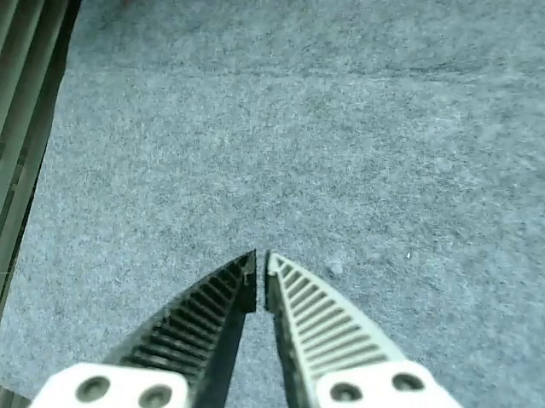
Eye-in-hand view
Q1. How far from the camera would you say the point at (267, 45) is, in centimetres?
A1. 26.0 centimetres

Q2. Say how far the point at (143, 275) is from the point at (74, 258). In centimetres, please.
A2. 7.9 centimetres

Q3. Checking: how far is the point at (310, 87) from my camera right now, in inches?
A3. 9.4 inches

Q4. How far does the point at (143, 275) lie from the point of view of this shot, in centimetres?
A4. 27.8 centimetres

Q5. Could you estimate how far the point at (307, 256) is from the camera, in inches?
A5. 8.7 inches

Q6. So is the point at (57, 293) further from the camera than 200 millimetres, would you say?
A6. yes

